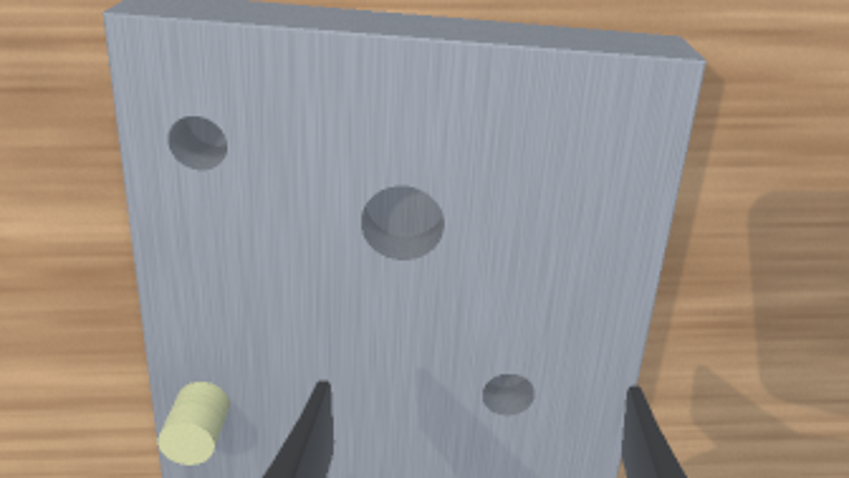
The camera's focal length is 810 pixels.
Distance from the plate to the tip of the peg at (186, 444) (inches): 0.5
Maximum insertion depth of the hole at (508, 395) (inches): 0.4
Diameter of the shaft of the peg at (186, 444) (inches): 0.5
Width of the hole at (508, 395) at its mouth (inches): 0.5
